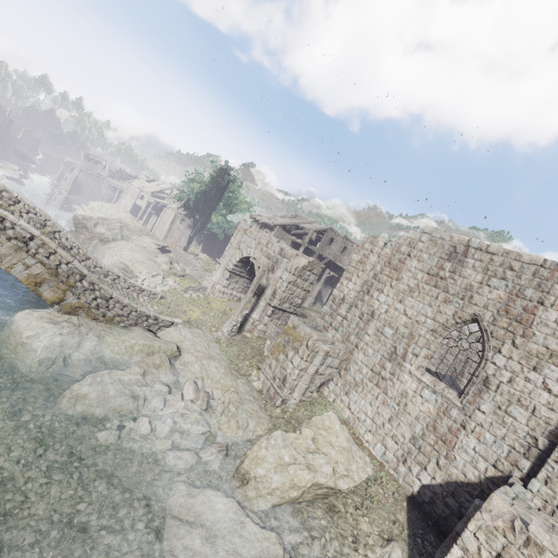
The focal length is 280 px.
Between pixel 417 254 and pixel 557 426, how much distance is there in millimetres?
7454

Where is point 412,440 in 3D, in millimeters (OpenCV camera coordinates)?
(5142, 6214, 10719)

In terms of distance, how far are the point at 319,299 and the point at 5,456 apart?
29.7m

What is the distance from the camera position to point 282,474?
806 cm

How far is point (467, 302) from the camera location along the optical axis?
10945 millimetres

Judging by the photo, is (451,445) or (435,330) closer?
(451,445)

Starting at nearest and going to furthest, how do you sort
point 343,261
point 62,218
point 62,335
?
point 62,335 < point 343,261 < point 62,218

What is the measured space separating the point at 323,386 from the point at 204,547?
28.3 ft

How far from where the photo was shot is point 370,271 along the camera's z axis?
14.1 m

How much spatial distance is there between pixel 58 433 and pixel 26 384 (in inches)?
97.6

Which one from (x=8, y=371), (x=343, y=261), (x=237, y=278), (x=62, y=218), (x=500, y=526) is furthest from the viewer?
(x=62, y=218)

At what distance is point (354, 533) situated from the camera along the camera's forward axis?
837 cm

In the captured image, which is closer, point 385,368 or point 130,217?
point 385,368

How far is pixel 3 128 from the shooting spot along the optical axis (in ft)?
242

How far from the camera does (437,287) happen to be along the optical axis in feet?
39.0

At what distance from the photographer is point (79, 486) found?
714cm

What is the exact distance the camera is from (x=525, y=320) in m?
9.56

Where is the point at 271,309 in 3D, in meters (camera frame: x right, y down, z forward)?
(-0.47, 1.96, 17.67)

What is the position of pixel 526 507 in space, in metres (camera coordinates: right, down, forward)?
(6.43, 5.95, 7.26)

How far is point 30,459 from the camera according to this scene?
287 inches

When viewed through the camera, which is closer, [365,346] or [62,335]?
[62,335]

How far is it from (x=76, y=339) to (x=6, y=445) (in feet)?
14.8

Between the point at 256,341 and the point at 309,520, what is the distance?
9.41m
